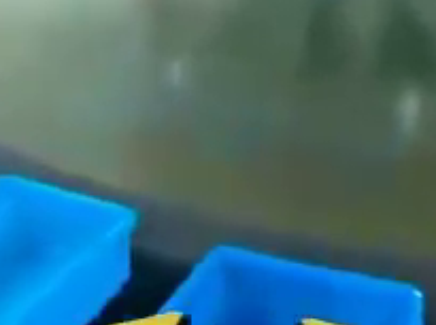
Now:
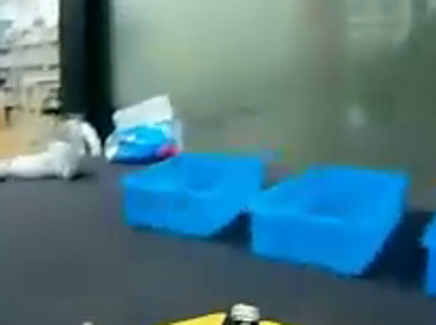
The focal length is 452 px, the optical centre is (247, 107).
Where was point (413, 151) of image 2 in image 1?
[191, 149]
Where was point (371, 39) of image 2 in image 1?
out of view
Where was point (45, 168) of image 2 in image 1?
out of view
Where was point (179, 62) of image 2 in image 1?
out of view
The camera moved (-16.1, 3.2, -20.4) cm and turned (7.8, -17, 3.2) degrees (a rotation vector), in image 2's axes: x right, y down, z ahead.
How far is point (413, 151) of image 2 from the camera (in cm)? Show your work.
In image 1: (191, 149)
Lens distortion: too large to triangulate
Estimated depth ≈ 60.9 cm
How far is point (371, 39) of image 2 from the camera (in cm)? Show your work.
In image 1: out of view, so can't triangulate
Estimated depth ≈ 62.5 cm
